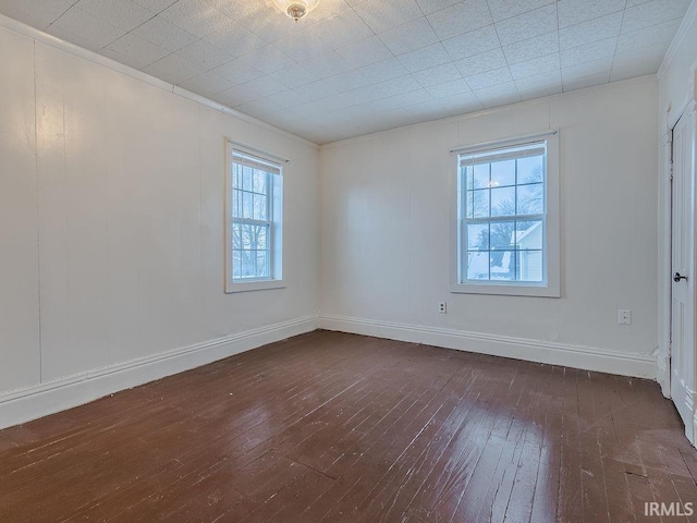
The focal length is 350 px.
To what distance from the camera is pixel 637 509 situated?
1479mm

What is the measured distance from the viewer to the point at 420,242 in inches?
161

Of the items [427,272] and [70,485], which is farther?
[427,272]

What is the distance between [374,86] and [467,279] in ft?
7.19

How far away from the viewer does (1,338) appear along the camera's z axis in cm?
216

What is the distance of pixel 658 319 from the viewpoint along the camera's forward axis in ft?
9.50

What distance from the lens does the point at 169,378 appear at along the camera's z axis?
9.82 ft

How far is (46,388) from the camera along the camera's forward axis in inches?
91.7

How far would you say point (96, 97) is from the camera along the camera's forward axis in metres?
2.61

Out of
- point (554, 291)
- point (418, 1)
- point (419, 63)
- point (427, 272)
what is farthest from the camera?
point (427, 272)

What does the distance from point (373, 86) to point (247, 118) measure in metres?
1.48

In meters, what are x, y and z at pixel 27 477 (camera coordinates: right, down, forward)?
(-1.55, 1.05, 1.69)

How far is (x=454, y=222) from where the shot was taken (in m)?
3.85

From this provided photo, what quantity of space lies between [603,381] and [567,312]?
656mm

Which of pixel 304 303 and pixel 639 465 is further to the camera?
pixel 304 303

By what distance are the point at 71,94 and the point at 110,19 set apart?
0.64 m

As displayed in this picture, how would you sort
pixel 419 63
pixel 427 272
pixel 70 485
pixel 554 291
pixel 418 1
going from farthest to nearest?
pixel 427 272 > pixel 554 291 > pixel 419 63 > pixel 418 1 > pixel 70 485

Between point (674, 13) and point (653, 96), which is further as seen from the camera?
point (653, 96)

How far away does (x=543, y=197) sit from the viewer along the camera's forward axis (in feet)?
11.2

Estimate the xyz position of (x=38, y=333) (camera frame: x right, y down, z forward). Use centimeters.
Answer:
(-206, 48, 232)

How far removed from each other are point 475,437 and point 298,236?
3.17 meters

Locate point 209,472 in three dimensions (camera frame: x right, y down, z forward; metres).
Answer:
(-0.69, 1.05, 1.74)

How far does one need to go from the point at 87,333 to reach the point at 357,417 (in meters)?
2.05
